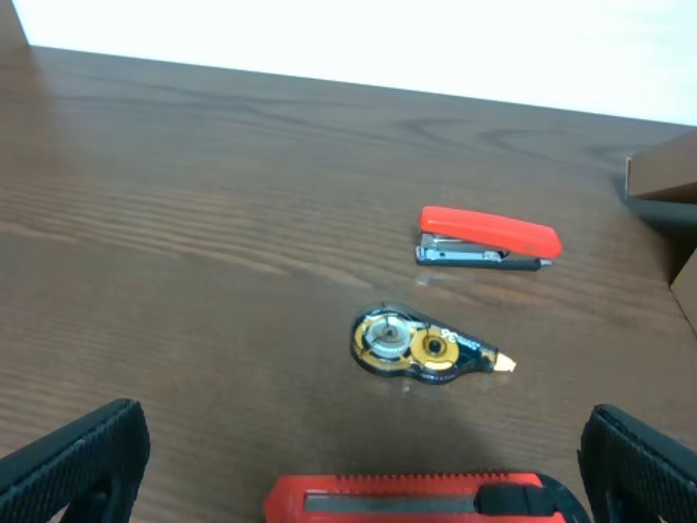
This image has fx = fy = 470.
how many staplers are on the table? there's one stapler.
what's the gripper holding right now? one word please nothing
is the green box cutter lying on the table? it's red, not green
Is distance camera to the surface at (590, 180) smaller than 40 inches? yes
Need to know if the knife near (410, 499) is further from the camera than the surface at (224, 346). no
Estimate how far from the lens the surface at (57, 427) is. about 9.7 inches
